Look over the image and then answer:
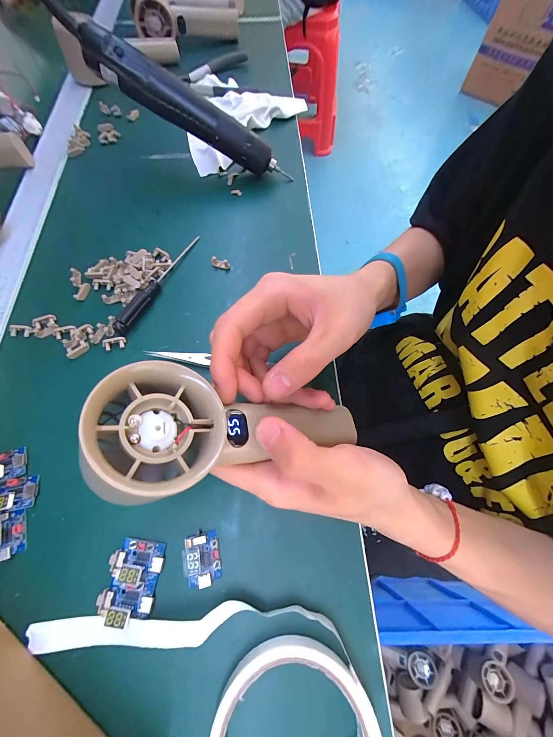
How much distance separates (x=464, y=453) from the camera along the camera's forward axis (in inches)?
11.58

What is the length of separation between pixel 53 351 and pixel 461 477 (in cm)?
42.7

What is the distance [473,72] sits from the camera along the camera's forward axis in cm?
148.9

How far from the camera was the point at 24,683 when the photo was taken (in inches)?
6.23

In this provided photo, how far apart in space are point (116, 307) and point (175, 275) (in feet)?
0.210

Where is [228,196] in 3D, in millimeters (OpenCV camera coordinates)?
(-58, -209, 341)

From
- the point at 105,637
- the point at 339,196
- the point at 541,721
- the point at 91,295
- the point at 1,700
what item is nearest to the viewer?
the point at 1,700

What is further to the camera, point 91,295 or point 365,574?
point 91,295

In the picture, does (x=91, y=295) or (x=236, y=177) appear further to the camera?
(x=236, y=177)

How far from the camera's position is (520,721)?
55.5 cm

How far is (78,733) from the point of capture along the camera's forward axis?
153 millimetres

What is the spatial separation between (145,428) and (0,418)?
0.195 metres

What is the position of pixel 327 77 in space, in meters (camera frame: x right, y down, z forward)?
(0.224, -1.273, 1.232)

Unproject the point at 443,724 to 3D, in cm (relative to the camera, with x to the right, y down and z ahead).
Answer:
(36.1, 76.9, 60.9)

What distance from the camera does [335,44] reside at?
119.0cm

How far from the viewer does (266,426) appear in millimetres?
149

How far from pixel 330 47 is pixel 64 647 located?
72.29 inches

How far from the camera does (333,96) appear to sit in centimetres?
129.7

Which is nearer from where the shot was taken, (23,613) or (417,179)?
(23,613)

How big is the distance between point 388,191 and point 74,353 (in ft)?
5.264

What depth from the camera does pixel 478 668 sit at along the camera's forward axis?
56.4cm

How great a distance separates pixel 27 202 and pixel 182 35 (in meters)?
0.402

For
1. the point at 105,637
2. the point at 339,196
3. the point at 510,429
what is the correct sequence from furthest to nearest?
the point at 339,196
the point at 510,429
the point at 105,637
